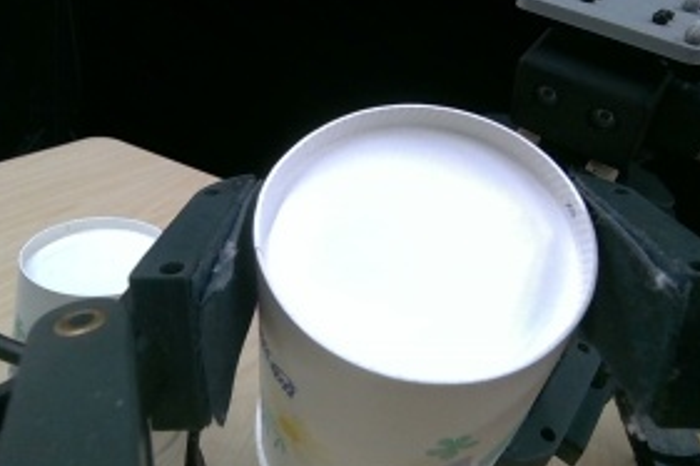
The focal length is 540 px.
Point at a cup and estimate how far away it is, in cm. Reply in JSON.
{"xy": [422, 228], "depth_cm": 8.6}
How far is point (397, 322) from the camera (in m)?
0.078
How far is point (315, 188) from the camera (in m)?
0.089
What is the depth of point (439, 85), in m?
1.148
